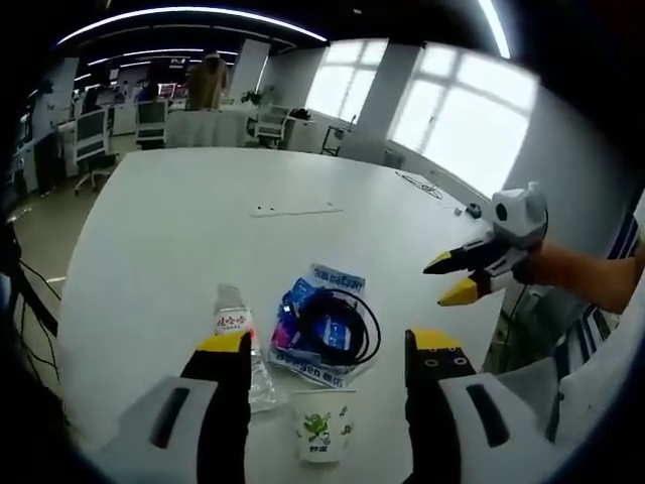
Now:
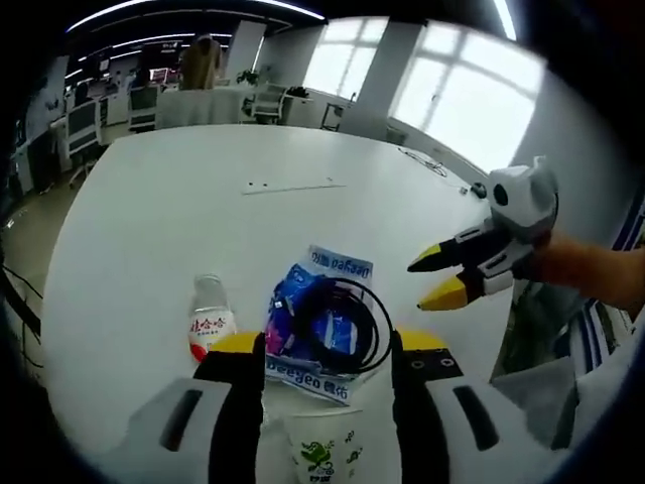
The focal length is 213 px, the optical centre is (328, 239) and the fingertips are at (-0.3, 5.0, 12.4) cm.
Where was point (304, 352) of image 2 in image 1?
[308, 346]
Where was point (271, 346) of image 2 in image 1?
[280, 341]
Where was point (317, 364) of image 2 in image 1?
[318, 356]
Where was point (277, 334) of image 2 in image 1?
[285, 332]
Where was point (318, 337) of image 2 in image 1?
[319, 335]
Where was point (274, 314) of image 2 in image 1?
[283, 316]
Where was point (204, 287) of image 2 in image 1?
[225, 292]
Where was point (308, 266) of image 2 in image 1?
[311, 280]
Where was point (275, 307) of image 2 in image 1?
[284, 310]
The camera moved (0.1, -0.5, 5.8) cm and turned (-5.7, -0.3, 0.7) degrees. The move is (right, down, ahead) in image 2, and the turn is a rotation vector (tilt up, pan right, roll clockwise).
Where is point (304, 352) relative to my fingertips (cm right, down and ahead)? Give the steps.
In image 1: (308, 346)
Lens distortion: small
Corrected for the turn = (308, 346) rotated by (5.7, 0.3, -0.7) degrees = (311, 321)
Disparity in y = 321 - 352 = -31 px
Pixels from centre = 321 - 239 = 82 px
Depth = (focal length * move down - pixels from centre * move ahead) / disparity = (213 * (-0.5) - 82 * 5.8) / (-31) = (-106.5 - 475.6) / (-31) = -582.1 / (-31) = 18.8 cm
Right of the camera ~ -2.3 cm
Down from the camera ~ 11.1 cm
Offset = (right, down, depth) - fingertips = (-2.3, 11.1, 18.8) - (-0.3, 5.0, 12.4) = (-2.0, 6.1, 6.4) cm
Between the fingers? no
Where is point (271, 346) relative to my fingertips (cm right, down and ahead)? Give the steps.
In image 1: (280, 341)
Lens distortion: large, but it has little effect on this depth
Corrected for the turn = (280, 341) rotated by (5.7, 0.3, -0.7) degrees = (284, 316)
Disparity in y = 316 - 346 = -30 px
Pixels from centre = 316 - 239 = 77 px
Depth = (focal length * move down - pixels from centre * move ahead) / disparity = (213 * (-0.5) - 77 * 5.8) / (-30) = (-106.5 - 446.6) / (-30) = -553.1 / (-30) = 18.4 cm
Right of the camera ~ -5.5 cm
Down from the camera ~ 10.4 cm
Offset = (right, down, depth) - fingertips = (-5.5, 10.4, 18.4) - (-0.3, 5.0, 12.4) = (-5.2, 5.4, 6.0) cm
Between the fingers? no
